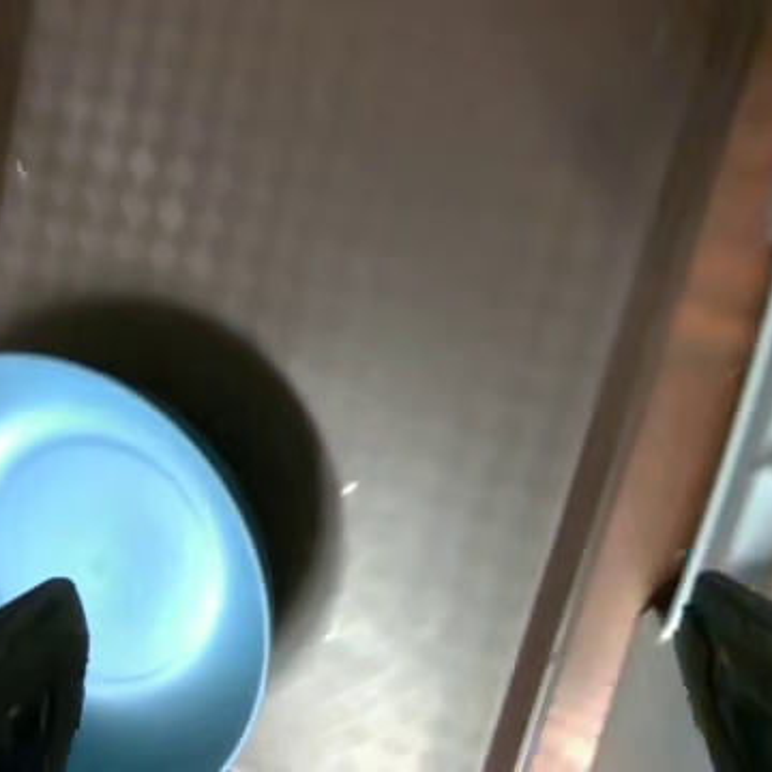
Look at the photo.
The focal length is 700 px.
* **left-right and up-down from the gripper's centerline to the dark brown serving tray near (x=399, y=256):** Right 1.0 cm and up 0.1 cm
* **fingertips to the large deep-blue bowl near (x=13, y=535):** 28.6 cm
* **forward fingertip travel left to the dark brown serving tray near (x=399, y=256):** 20.5 cm
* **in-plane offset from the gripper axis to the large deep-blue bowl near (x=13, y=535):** Left 16.8 cm and down 12.8 cm
